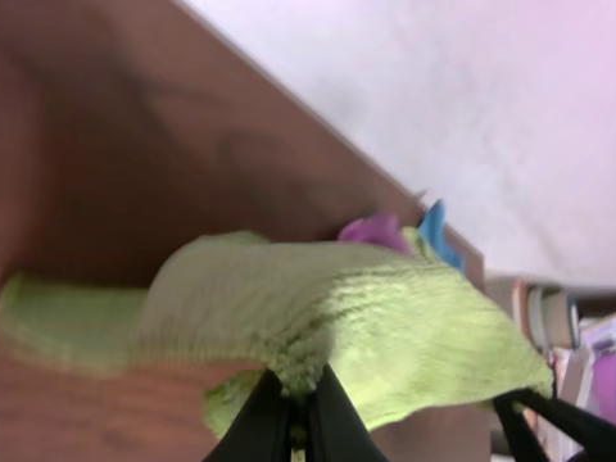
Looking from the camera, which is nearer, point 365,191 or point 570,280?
point 365,191

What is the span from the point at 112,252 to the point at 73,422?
108mm

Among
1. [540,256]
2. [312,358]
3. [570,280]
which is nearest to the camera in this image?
[312,358]

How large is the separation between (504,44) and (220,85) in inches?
11.50

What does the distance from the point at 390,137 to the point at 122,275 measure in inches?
16.24

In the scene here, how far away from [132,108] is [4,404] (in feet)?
0.683

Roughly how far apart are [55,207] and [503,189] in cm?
67.2

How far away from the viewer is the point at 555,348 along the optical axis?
126.1 centimetres

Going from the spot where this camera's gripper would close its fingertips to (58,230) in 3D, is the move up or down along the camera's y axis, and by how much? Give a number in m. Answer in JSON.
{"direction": "up", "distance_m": 0.034}

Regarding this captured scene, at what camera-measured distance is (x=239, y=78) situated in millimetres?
401

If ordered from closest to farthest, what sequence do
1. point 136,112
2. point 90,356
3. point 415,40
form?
point 90,356 < point 136,112 < point 415,40

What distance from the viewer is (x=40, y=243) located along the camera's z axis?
0.803 feet

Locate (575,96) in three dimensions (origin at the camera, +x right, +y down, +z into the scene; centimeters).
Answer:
(31.6, -15.8, 49.9)

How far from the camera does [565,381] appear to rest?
4.009 ft

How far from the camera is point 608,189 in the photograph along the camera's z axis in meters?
0.705

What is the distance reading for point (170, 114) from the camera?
33.2 cm

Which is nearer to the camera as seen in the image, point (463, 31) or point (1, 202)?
point (1, 202)

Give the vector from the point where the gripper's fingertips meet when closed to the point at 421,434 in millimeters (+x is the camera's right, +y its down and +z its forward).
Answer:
(173, 269, 528)

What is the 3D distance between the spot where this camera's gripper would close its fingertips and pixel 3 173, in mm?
231

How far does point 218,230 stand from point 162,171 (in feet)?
0.231

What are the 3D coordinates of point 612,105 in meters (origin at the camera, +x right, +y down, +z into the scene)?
(0.368, -0.151, 0.511)

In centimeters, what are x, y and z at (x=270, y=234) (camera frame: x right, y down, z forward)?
(-3.8, 0.3, 41.0)

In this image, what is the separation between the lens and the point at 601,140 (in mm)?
576

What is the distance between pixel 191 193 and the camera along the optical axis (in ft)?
1.118

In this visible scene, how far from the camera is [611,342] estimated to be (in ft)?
4.904

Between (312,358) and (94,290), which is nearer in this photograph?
(312,358)

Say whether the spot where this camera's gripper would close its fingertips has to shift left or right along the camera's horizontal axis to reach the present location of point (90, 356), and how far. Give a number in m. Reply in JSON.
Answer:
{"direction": "left", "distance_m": 0.134}
